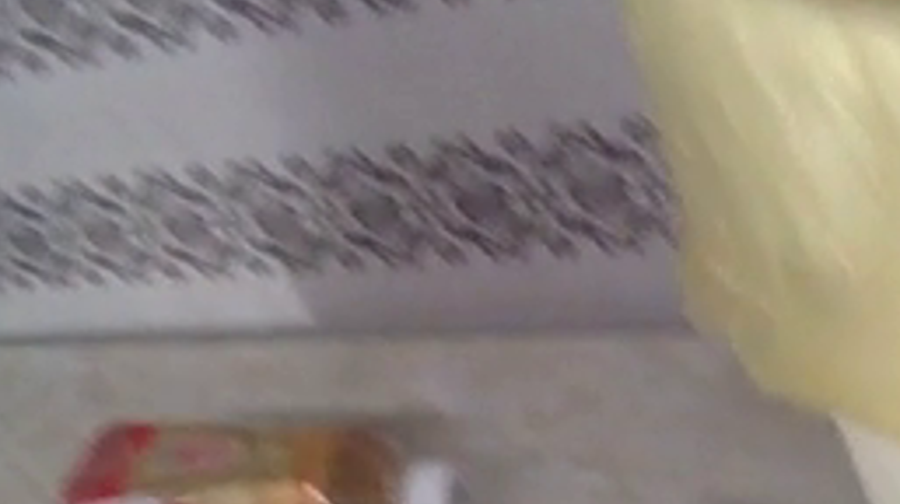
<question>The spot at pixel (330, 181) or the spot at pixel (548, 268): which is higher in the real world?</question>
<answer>the spot at pixel (330, 181)</answer>
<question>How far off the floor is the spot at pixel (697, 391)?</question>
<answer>about 0 cm</answer>
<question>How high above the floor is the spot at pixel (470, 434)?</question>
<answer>about 0 cm</answer>
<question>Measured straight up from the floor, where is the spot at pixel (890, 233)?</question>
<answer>about 27 cm</answer>
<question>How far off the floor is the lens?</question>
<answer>about 39 cm</answer>
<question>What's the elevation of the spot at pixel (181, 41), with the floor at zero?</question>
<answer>about 17 cm</answer>
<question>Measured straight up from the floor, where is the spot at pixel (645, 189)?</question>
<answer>about 7 cm</answer>
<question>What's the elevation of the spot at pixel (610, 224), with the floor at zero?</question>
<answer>about 5 cm</answer>
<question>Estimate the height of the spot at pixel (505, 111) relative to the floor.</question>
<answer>about 11 cm</answer>
